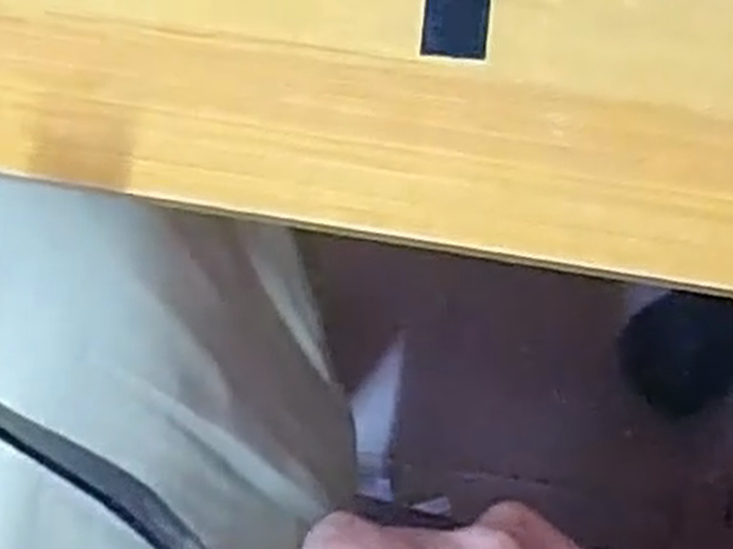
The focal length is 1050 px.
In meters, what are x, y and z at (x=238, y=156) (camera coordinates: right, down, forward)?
(-0.038, -0.035, 0.308)

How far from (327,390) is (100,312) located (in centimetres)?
10.9

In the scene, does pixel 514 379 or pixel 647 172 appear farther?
pixel 514 379

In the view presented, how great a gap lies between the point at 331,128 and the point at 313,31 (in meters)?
0.031

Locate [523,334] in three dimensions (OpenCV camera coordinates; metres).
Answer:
(0.121, 0.046, 0.814)

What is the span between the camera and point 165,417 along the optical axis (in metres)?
0.344

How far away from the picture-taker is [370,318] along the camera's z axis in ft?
2.654

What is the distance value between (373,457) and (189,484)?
45.6cm

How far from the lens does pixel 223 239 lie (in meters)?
0.367

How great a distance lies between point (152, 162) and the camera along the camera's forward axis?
30.7cm

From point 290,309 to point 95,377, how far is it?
8.0cm

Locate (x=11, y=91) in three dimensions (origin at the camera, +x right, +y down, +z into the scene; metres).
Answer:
(-0.106, -0.055, 0.312)

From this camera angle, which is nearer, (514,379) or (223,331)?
(223,331)

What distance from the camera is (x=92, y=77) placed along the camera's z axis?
0.314 metres

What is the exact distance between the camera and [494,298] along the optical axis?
32.02 inches

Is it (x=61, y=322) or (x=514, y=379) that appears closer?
(x=61, y=322)

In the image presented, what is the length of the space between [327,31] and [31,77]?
0.089m

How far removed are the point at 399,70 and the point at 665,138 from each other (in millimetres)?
82

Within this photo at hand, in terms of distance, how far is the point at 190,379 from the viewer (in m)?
0.349

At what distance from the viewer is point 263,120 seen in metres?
0.309

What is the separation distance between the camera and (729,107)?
0.306 m

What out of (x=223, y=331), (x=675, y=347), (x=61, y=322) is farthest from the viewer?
(x=675, y=347)

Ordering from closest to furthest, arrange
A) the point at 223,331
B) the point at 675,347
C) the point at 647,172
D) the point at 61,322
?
the point at 647,172
the point at 61,322
the point at 223,331
the point at 675,347
